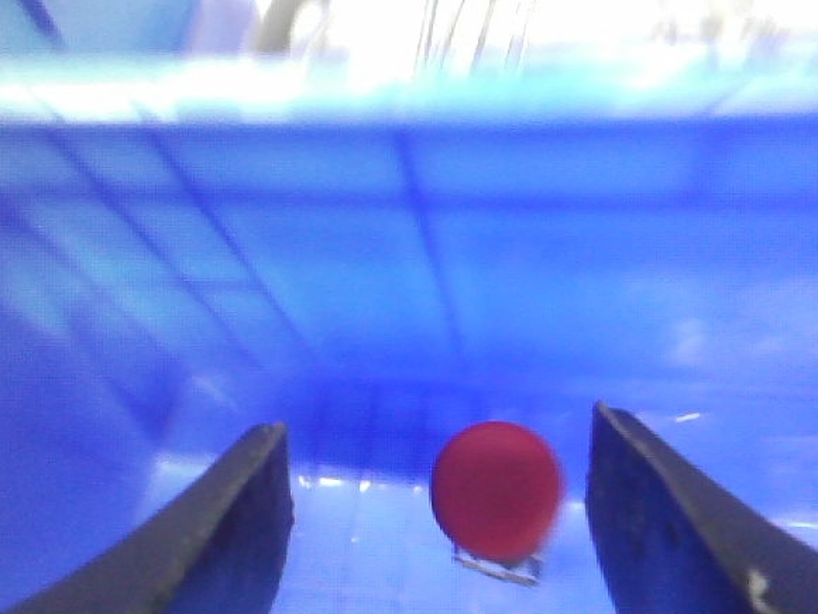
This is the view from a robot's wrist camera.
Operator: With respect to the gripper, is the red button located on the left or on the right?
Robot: right
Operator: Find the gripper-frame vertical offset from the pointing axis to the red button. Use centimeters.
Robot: 5.5 down
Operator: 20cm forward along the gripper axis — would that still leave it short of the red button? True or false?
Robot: false
